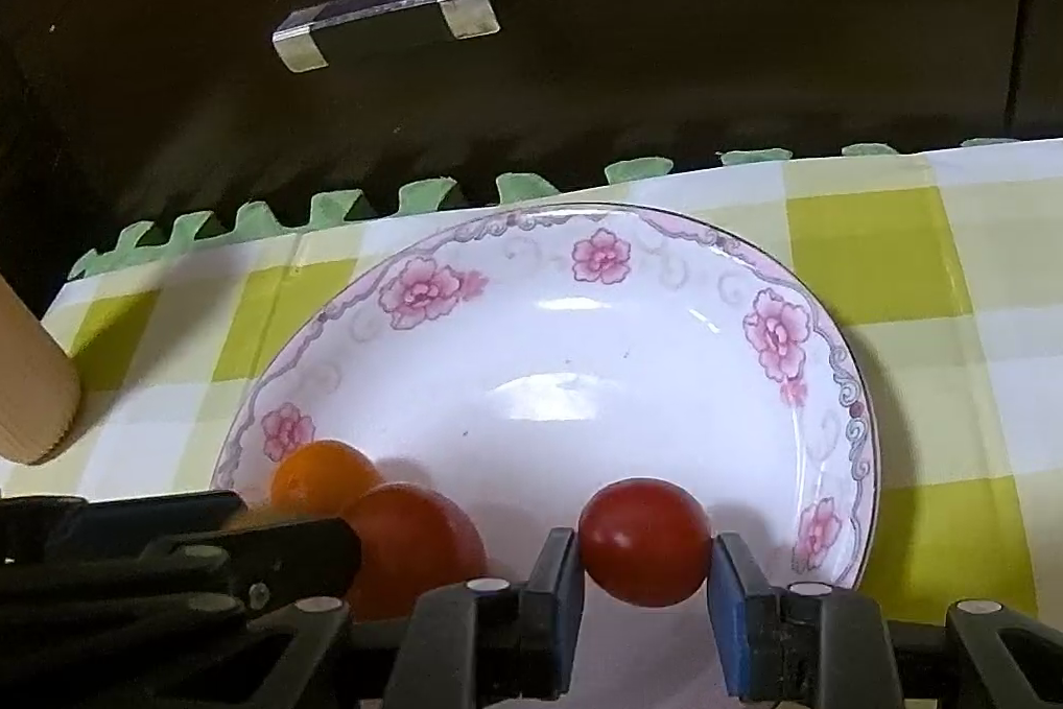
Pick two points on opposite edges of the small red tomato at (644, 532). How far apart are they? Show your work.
True size ≈ 2.4 cm
Edge pixels: (644, 478), (644, 607)
Size in pixels = 607 - 478 = 129 px
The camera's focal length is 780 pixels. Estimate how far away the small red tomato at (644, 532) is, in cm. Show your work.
Depth = focal length × true size / size in pixels = 780 × 2.4 / 129 = 14.5 cm
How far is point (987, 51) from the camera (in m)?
0.246
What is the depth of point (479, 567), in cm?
17.7
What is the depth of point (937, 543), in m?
0.190
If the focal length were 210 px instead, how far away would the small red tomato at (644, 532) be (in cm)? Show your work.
Depth = focal length × true size / size in pixels = 210 × 2.4 / 129 = 3.9 cm
